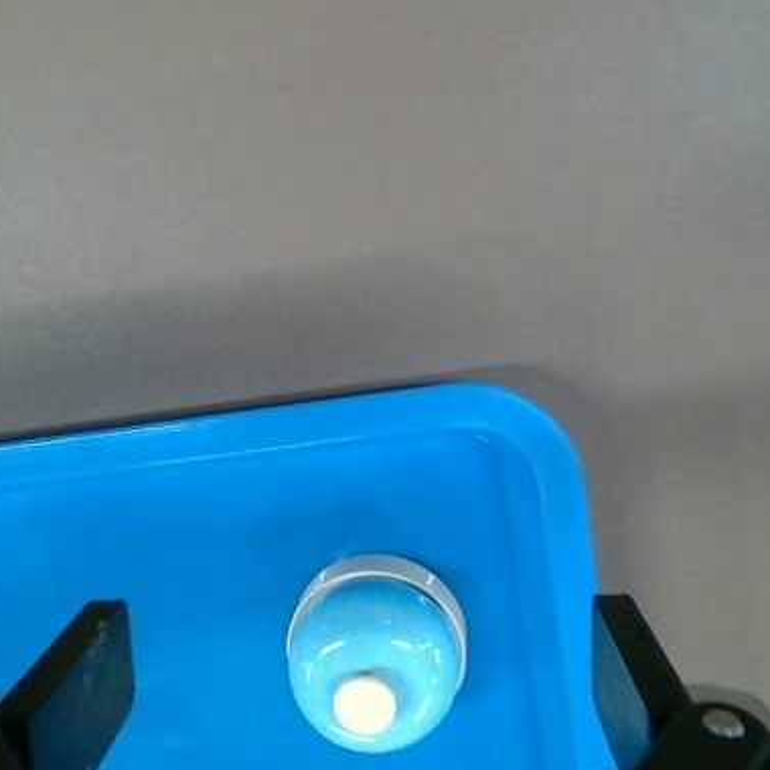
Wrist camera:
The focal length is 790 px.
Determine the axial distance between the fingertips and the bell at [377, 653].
8.1cm
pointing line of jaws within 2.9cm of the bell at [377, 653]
no
